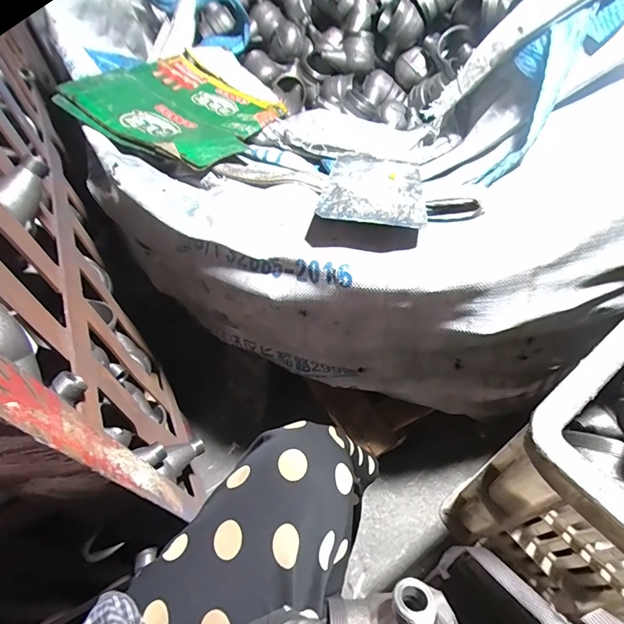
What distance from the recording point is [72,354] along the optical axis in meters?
0.38

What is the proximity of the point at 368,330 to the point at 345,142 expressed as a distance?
362mm

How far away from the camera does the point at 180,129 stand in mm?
600

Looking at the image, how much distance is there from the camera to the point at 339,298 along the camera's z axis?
1.450 ft

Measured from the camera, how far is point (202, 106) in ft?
2.17

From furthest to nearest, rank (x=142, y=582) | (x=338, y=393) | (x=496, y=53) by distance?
(x=338, y=393) > (x=496, y=53) > (x=142, y=582)

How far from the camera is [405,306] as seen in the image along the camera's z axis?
427 millimetres

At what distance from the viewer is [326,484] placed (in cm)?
33.2

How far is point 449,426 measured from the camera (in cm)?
75.9

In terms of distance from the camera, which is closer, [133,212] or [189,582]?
[189,582]

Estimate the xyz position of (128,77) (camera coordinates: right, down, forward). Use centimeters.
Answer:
(-29.2, -37.4, 62.7)

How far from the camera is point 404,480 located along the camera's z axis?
29.27 inches

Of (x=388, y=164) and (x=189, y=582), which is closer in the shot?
(x=189, y=582)

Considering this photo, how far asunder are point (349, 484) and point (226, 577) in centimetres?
12.1

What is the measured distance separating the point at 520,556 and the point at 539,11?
1.923ft

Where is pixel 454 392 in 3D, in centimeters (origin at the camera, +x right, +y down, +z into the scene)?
(21.9, 12.4, 60.5)

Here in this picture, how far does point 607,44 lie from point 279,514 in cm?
59.4

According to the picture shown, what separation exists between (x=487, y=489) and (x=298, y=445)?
0.16 meters

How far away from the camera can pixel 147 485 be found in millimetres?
413

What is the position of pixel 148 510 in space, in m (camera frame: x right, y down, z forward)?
(-0.176, 0.214, 0.423)

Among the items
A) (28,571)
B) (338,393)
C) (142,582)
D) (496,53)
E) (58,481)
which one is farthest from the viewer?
(338,393)

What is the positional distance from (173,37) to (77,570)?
2.842ft
